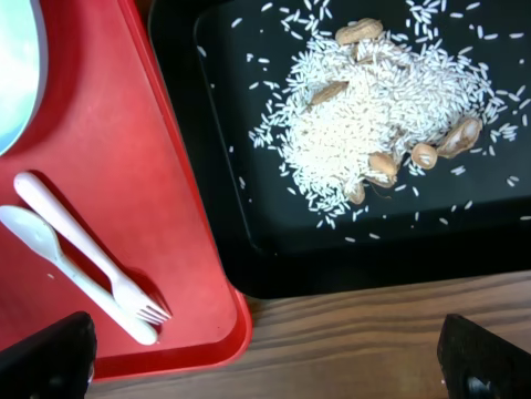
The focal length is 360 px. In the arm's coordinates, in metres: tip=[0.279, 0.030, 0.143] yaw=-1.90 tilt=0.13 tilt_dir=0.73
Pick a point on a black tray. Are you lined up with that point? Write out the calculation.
Black tray: pixel (288, 258)
Spot straight below the gripper: (295, 171)
Gap right in the picture: about -0.003 m
Gap up in the picture: about -0.066 m
Picture right, in the arm's axes = (cos(yaw), sin(yaw)) = (cos(-1.90), sin(-1.90)) = (-0.323, -0.946)
Picture up, in the arm's axes = (-sin(yaw), cos(yaw)) = (0.946, -0.323)
Move = gap right * picture right + gap up * picture up = -0.003 * (-0.323, -0.946) + (-0.066) * (0.946, -0.323) = (-0.061, 0.024) m
Target = tip + move = (0.279, 0.030) + (-0.061, 0.024) = (0.218, 0.054) m
Distance to move = sqrt((-0.061)^2 + 0.024^2) = 0.066 m
Lined up (within 0.02 m)? 0.066 >= 0.02, so no
